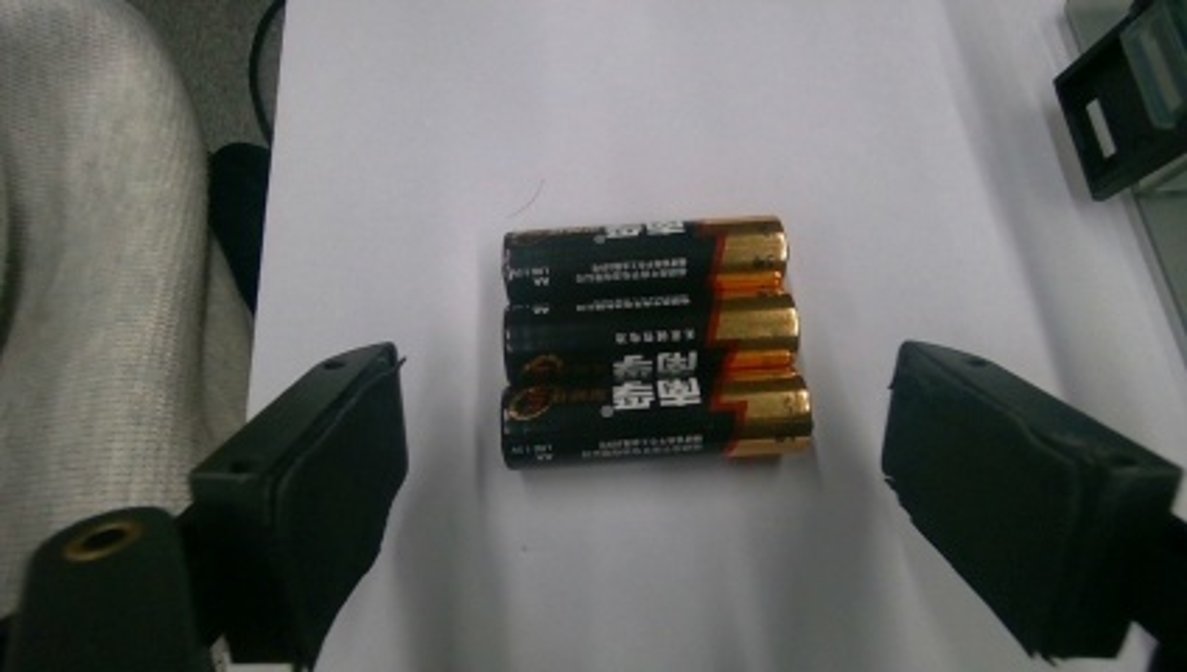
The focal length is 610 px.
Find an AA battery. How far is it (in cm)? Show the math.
Location: (673, 334)
Edge pixels: (504, 345), (797, 329)
Apparent span = √((797 - 504)² + (345 - 329)²) = 293 px
Physical span ≈ 4.8 cm
Distance from the camera = focal length × physical span / apparent span = 610 × 4.8 / 293 = 10.0 cm
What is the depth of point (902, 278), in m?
0.116
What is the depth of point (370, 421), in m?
0.078
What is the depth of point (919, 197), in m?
0.122
